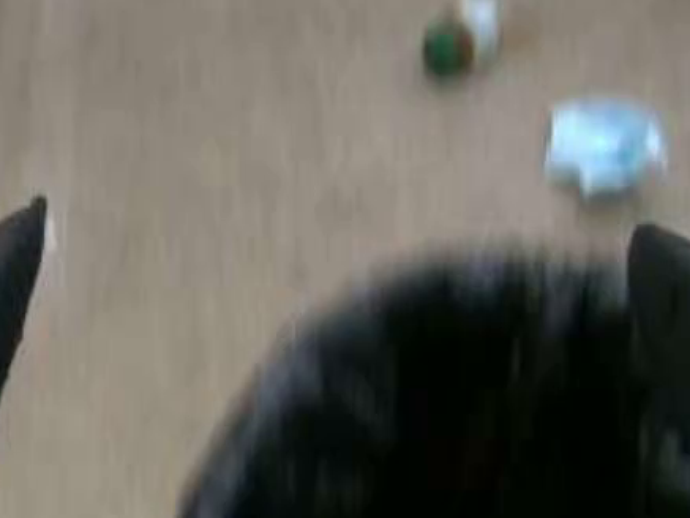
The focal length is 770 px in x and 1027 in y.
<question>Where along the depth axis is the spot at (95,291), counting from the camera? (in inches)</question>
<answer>Maybe 25.1in.</answer>
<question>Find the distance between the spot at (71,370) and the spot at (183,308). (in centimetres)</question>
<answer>Roughly 10.0cm in a straight line.</answer>
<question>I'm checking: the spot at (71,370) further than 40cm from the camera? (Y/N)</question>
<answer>Y.</answer>
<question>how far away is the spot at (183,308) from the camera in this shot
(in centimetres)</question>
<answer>About 63.9cm from the camera.</answer>
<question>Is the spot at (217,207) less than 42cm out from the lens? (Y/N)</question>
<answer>N.</answer>
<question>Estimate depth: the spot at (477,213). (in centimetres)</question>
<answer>Approximately 75.3cm.</answer>
